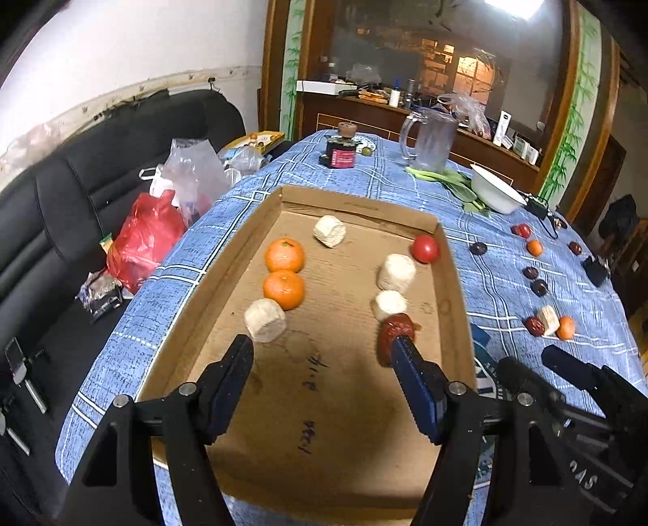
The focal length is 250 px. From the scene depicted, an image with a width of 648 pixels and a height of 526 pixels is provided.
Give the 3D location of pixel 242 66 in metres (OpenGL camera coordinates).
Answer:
(-0.496, 1.276, -1.084)

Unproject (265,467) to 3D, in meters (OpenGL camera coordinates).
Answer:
(-0.036, -0.122, -0.117)

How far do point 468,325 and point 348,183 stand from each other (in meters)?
0.280

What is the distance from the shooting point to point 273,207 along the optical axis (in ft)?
0.935

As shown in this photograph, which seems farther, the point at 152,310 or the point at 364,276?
the point at 364,276

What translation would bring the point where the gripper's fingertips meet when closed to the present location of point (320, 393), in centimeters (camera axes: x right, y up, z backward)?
(-0.1, -4.9, -2.8)

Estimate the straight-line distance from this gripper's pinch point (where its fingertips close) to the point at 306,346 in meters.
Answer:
0.059

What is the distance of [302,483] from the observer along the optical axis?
11.3cm

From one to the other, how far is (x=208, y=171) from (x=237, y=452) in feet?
2.277

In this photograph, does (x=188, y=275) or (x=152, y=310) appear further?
(x=188, y=275)

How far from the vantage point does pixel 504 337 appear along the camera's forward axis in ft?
0.683

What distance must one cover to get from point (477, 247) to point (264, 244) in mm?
280

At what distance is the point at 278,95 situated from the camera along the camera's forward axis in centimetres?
119.5

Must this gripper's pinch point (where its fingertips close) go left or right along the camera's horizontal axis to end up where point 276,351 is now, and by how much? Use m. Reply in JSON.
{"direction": "left", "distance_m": 0.034}

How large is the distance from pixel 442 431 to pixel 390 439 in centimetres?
10.0

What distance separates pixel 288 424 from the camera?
0.461 ft

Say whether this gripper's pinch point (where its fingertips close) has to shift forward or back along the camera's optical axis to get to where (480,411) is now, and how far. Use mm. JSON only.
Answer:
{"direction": "back", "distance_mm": 72}

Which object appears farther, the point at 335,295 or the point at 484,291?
the point at 484,291

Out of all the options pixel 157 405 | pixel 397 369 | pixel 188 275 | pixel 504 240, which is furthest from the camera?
pixel 504 240

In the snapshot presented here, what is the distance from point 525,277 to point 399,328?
0.271m

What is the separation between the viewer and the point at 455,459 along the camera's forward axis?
4.3 cm

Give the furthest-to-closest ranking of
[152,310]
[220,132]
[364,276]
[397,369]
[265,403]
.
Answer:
[220,132], [364,276], [152,310], [265,403], [397,369]

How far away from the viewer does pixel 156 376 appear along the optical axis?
12.0 centimetres

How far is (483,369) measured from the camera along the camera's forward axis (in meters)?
0.182

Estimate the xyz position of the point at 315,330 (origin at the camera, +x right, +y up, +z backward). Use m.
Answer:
(-0.006, -0.046, -0.195)

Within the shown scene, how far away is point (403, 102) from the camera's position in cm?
91.3

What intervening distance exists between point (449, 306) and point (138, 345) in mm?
269
